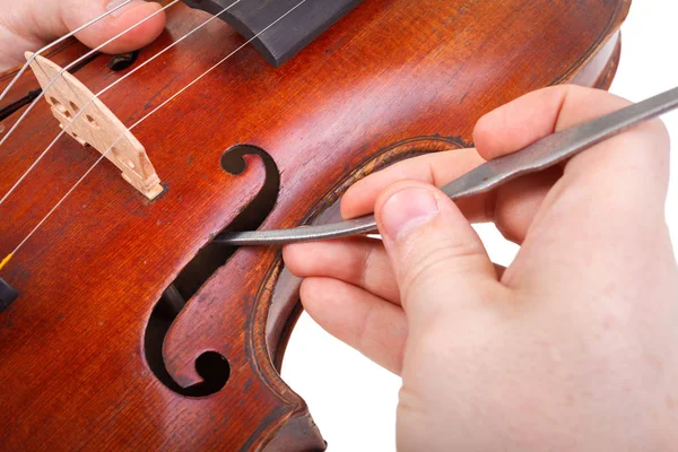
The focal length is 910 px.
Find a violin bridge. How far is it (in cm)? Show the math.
Location: (95, 125)
Endpoints: (26, 53), (161, 192)
Span in the image = sqrt((161 - 26)**2 + (192 - 53)**2) = 194 px
True span ~ 4.5 cm
Depth = focal length * true span / span in the image = 910 * 4.5 / 194 = 21.1 cm
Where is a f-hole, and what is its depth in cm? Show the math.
Location: (200, 274)
Endpoints: (168, 387), (259, 149)
Span in the image = sqrt((259 - 168)**2 + (387 - 149)**2) = 255 px
True span ~ 6.3 cm
Depth = focal length * true span / span in the image = 910 * 6.3 / 255 = 22.5 cm
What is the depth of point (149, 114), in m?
0.226
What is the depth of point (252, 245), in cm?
21.9
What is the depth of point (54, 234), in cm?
21.0
